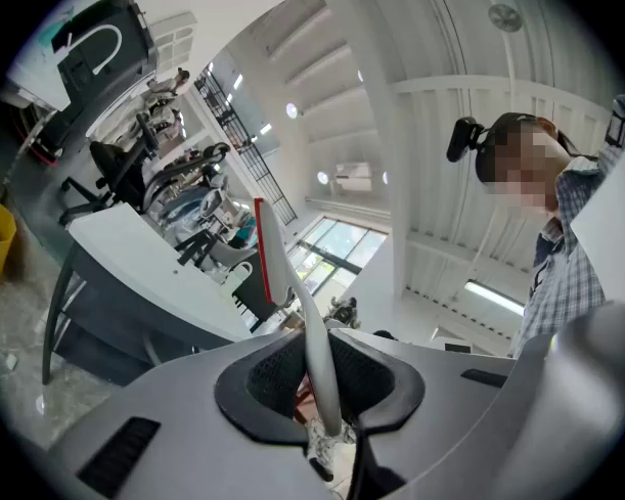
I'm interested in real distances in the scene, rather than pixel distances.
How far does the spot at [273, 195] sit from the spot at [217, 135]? Roughly 3.2 m
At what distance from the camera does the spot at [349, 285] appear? Roughly 4.0 m
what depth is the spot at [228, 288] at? Roughly 0.7 m
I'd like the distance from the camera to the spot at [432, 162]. Roughly 1.3 m
